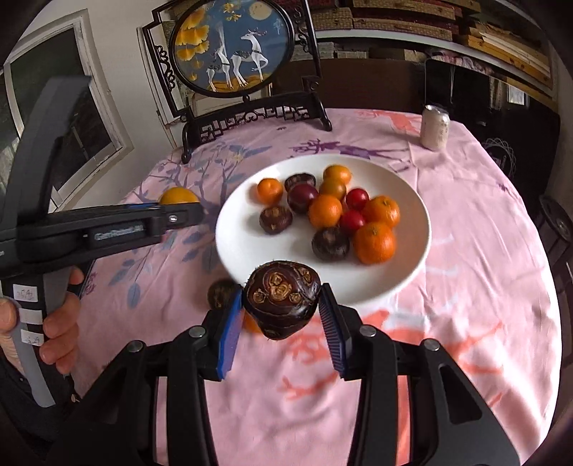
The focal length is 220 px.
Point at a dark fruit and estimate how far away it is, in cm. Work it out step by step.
Pixel: (281, 291)
Opposite edges: (253, 317), (315, 271)
Apparent span = √((315 - 253)² + (317 - 271)²) = 77 px
Actual span ≈ 4.0 cm
Distance = focal length · actual span / apparent span = 220 · 4.0 / 77 = 11.4 cm
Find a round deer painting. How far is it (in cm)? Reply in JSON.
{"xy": [227, 47], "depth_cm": 37.6}
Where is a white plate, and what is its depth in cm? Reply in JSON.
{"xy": [243, 246], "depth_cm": 26.1}
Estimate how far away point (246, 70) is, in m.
0.43
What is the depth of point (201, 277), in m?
0.26
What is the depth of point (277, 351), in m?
0.18
